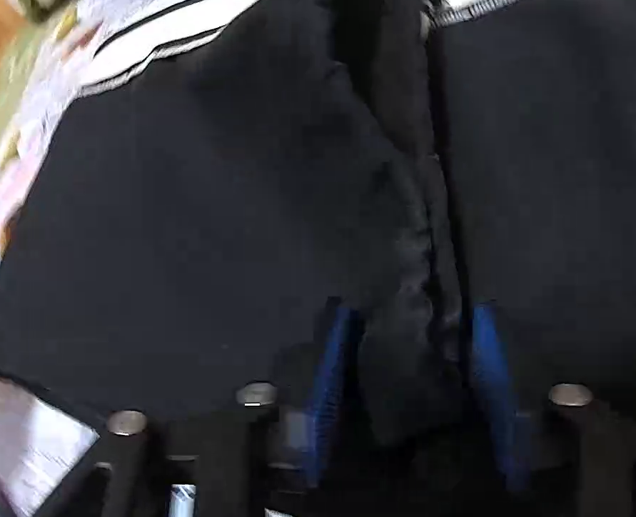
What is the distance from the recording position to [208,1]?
20.3 centimetres

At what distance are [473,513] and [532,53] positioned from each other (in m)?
0.16

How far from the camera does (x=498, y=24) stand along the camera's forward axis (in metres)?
0.15

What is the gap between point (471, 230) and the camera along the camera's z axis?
0.13 metres

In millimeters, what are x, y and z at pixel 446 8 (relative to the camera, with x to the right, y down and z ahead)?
(52, -109, 164)

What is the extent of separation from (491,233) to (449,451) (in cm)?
6.8

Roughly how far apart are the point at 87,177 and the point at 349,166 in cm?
16.2

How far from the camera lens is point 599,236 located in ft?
0.37

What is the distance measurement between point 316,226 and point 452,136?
0.06 m

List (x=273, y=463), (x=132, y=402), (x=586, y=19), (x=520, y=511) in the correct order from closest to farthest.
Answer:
(x=273, y=463) < (x=520, y=511) < (x=586, y=19) < (x=132, y=402)

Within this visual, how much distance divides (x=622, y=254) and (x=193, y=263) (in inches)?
5.91

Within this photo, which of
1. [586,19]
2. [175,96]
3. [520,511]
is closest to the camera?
[520,511]

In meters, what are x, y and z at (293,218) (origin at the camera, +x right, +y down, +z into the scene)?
(-0.008, -0.014, 0.152)

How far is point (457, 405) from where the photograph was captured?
111 millimetres

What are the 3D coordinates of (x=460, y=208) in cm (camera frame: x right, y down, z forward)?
(4.6, -1.6, 13.7)

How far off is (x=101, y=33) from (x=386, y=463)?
1.641 ft

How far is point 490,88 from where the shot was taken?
0.473 ft

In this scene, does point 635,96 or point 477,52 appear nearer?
point 635,96

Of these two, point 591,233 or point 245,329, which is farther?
point 245,329

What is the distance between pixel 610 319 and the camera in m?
0.10

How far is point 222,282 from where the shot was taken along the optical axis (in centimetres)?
16.0

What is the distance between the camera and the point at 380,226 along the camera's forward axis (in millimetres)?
137
